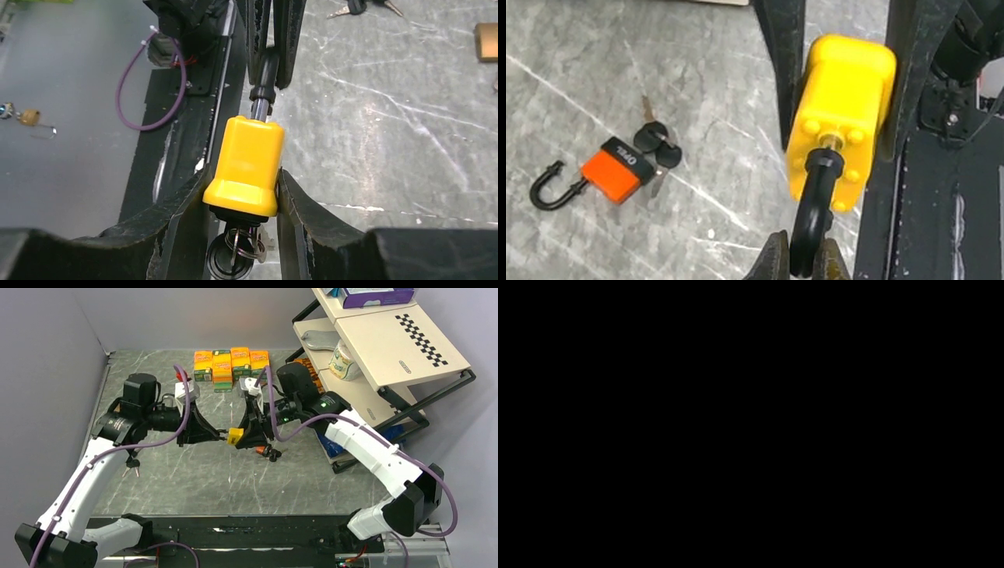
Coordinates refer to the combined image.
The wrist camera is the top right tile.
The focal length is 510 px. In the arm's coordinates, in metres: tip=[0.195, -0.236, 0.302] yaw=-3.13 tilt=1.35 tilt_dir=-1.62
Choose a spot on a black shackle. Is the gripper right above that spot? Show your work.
Black shackle: at (811, 216)
Going straight down, the gripper lands at: (809, 249)
Offset right in the image ≈ -0.004 m
Offset up in the image ≈ 0.002 m
Image right, in the arm's axes = (cos(yaw), sin(yaw)) = (cos(-3.13), sin(-3.13)) = (-1.000, -0.012)
Image up, in the arm's axes = (-sin(yaw), cos(yaw)) = (0.012, -1.000)
Move = offset right × image right + offset up × image up = -0.004 × (-1.000, -0.012) + 0.002 × (0.012, -1.000) = (0.004, -0.002) m
Target = tip + move = (0.195, -0.236) + (0.004, -0.002) = (0.199, -0.238) m
Length of the move = √(0.004² + (-0.002)²) = 0.004 m
Lined up (within 0.02 m)? 0.004 < 0.02, so yes
